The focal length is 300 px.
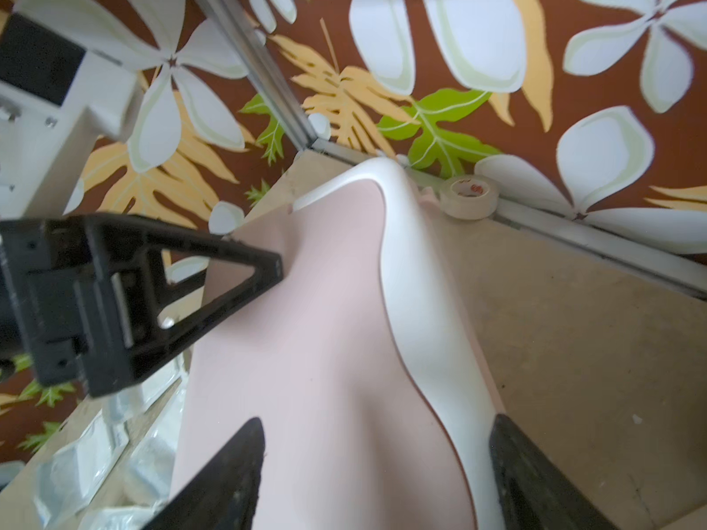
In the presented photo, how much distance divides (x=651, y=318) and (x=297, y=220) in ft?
0.891

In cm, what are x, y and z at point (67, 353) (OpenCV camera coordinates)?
(-11.5, 3.3, 12.9)

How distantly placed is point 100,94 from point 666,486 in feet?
1.240

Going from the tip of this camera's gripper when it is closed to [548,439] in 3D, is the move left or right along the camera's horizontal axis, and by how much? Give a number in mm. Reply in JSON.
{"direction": "right", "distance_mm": 135}

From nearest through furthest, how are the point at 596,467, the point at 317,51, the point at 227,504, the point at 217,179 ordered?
the point at 227,504
the point at 596,467
the point at 317,51
the point at 217,179

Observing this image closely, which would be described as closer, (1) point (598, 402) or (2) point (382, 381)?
(2) point (382, 381)

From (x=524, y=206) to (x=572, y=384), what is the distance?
0.180m

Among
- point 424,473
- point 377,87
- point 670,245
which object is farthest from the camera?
point 377,87

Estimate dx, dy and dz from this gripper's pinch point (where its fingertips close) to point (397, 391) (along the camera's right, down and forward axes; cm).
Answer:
(1.0, -0.5, 1.9)

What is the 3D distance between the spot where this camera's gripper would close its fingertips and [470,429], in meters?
0.032

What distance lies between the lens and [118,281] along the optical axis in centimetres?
12.3

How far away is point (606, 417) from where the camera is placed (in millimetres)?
199

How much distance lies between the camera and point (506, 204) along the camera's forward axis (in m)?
0.327

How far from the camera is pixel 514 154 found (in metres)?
0.288

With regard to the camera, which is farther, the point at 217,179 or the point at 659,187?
the point at 217,179

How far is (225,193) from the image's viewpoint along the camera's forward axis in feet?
1.813

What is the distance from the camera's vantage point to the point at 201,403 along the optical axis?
159mm

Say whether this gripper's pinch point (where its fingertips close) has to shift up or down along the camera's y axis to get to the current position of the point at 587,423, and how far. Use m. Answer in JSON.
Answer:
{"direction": "down", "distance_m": 0.055}

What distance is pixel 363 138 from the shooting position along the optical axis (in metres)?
0.472

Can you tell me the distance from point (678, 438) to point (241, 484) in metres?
0.263

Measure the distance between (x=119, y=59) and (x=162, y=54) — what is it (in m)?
0.050

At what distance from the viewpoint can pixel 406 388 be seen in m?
0.113

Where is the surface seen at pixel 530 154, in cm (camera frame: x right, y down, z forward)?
(17.1, -9.9, 27.4)

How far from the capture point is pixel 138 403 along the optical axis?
0.401 m

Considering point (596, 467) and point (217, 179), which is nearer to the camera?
point (596, 467)

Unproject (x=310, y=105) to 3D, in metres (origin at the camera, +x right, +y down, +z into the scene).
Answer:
(-0.071, -0.254, 0.514)

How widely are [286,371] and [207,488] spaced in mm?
72
